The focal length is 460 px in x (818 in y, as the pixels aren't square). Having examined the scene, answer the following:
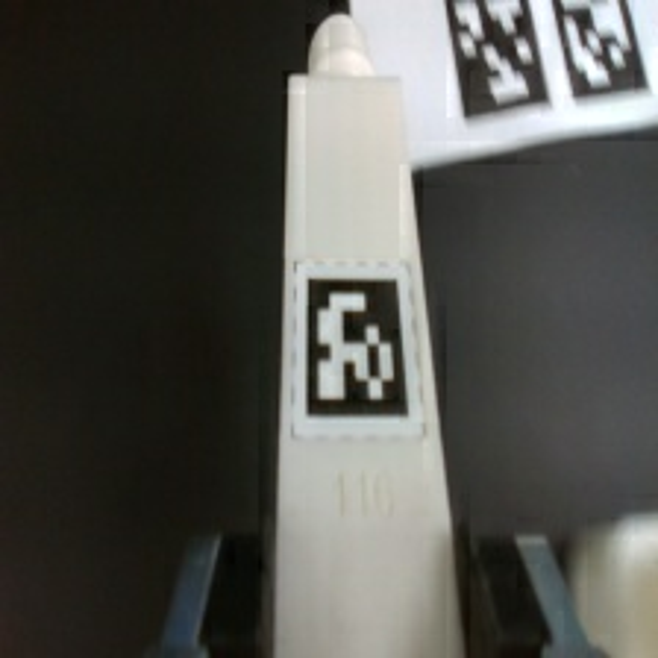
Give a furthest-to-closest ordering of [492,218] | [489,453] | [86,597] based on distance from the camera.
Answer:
[492,218] > [489,453] > [86,597]

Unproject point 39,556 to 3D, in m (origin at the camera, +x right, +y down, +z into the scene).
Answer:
(-0.116, 0.052, 0.184)

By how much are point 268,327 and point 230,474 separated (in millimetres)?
40

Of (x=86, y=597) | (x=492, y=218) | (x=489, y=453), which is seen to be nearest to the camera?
(x=86, y=597)

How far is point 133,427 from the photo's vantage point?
0.645ft

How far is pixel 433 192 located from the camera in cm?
23.2

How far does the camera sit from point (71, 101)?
0.728 feet

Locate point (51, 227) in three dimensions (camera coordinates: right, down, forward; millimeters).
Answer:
(-127, -24, 209)

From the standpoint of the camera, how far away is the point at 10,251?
0.205 metres

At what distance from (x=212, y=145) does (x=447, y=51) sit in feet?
0.413

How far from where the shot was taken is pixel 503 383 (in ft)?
0.710

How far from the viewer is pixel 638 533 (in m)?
0.207

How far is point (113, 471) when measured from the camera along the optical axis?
0.632ft

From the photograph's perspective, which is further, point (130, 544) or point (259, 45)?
point (259, 45)

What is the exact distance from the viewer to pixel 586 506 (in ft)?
0.687

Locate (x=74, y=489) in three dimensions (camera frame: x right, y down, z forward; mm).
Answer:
(-105, 38, 190)

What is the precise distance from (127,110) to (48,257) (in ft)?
0.172

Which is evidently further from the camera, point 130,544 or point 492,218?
point 492,218

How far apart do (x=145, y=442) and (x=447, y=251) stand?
5.77 inches

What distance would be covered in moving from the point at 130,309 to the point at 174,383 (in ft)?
0.091

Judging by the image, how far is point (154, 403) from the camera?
199 mm

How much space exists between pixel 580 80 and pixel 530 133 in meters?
0.038
